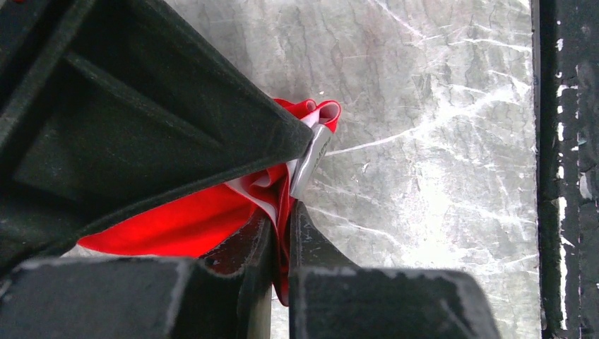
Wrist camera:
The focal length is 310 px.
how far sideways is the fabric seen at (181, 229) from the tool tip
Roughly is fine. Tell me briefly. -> Maybe 58 millimetres to the left.
